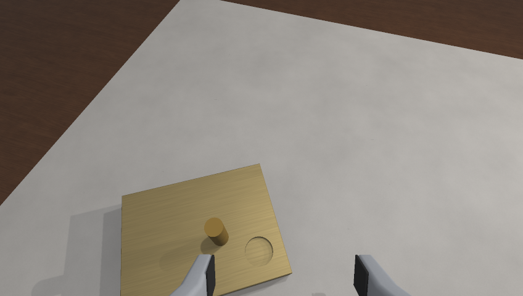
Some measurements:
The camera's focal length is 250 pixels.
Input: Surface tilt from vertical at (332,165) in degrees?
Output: 90°
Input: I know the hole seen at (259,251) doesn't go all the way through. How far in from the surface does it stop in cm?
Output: 0.3 cm
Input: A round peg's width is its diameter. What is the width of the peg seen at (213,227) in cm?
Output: 1.2 cm
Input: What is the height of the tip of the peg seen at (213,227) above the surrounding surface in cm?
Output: 3.5 cm
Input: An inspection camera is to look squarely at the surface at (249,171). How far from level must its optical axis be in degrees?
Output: 90°
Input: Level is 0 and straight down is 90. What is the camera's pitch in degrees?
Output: 60°
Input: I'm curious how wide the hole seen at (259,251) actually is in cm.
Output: 2.1 cm
